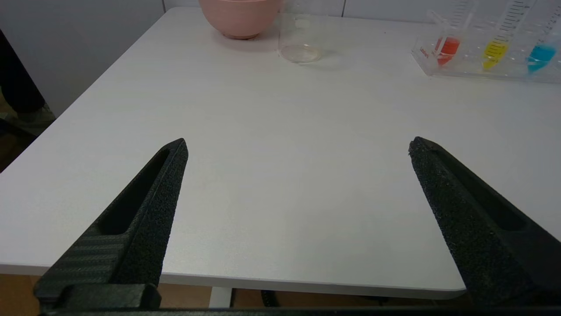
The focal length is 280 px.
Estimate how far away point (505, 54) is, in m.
0.438
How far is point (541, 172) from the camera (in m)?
0.304
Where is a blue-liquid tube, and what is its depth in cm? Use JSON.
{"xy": [544, 51], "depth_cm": 43.3}
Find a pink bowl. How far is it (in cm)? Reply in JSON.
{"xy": [240, 18], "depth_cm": 45.8}
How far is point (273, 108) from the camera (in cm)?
36.2
